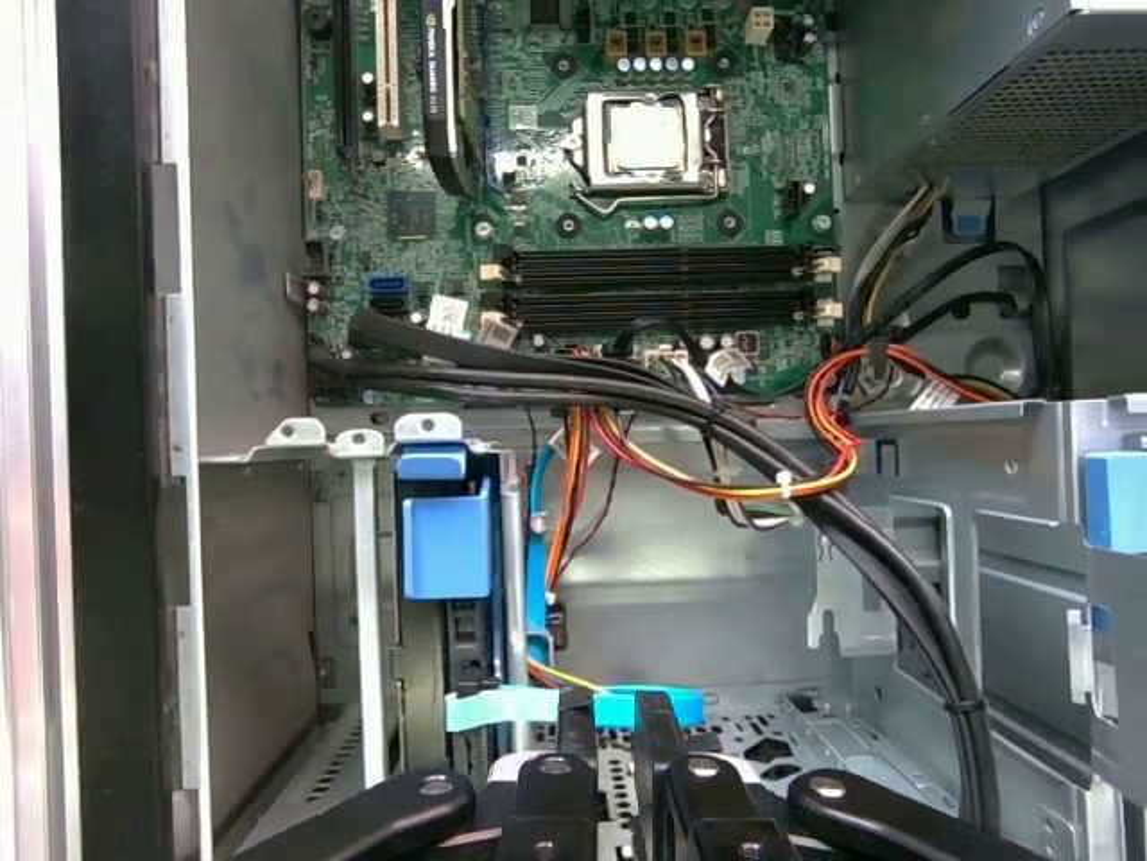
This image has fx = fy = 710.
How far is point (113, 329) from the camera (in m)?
0.165
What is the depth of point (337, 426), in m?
0.326
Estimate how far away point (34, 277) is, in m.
0.334
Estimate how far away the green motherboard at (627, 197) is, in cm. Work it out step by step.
Physical size ≈ 24.3 cm
Endpoints: (305, 197), (832, 197)
Apparent size = 832 - 305 = 527 px
Distance = focal length · physical size / apparent size = 710 · 24.3 / 527 = 32.7 cm
